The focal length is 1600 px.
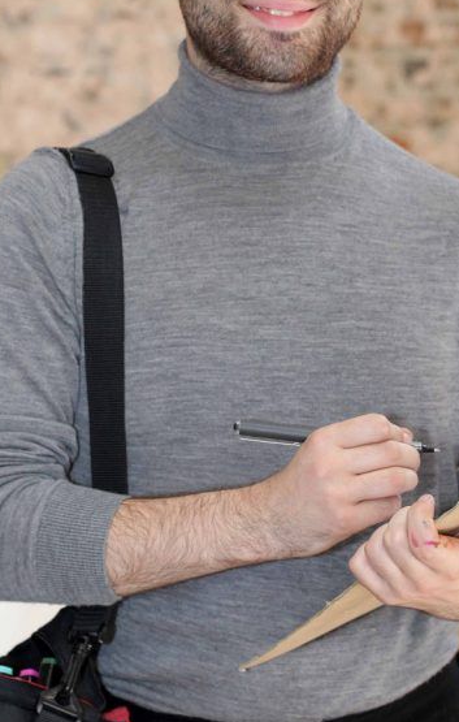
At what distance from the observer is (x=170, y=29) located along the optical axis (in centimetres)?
463

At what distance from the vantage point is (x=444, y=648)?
63.2 inches

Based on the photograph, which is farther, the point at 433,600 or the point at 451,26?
the point at 451,26

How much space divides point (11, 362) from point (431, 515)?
1.30 feet

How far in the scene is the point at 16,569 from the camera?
4.45 feet

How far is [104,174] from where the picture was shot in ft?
4.91

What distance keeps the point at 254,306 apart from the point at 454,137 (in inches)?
140

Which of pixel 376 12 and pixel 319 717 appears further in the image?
pixel 376 12

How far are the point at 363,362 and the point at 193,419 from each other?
17cm

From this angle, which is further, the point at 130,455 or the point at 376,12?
the point at 376,12

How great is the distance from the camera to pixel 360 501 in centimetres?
128

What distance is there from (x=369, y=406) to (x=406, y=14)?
11.5ft

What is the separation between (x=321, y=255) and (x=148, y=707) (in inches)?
17.8

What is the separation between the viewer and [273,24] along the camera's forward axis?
1.52 metres

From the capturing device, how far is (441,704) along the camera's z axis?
158 centimetres

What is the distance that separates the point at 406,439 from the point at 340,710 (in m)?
0.34

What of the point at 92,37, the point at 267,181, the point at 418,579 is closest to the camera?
the point at 418,579

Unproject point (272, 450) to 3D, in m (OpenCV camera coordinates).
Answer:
(0.04, 0.08, 1.49)

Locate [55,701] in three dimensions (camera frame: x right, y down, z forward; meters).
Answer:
(-0.15, 0.29, 1.38)

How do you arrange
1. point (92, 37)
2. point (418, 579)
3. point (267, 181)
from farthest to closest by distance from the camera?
1. point (92, 37)
2. point (267, 181)
3. point (418, 579)

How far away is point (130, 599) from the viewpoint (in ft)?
4.94

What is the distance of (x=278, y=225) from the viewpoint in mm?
1530

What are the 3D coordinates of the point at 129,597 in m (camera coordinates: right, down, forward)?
(-0.09, 0.22, 1.50)
